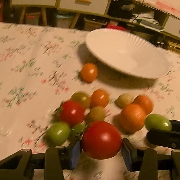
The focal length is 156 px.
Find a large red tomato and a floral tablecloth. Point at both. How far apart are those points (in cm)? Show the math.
Large red tomato: pixel (101, 139), depth: about 13.3 cm
Floral tablecloth: pixel (1, 70), depth: about 25.1 cm
Offset across the image: about 21.5 cm
Depth offset = 25.1 - 13.3 = 11.8 cm
Total distance = sqrt(offset across the image^2 + depth offset^2) = sqrt(21.5^2 + 11.8^2) = 24.5 cm
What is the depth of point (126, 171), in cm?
19.7
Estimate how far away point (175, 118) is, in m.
0.28
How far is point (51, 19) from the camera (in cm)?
112.5
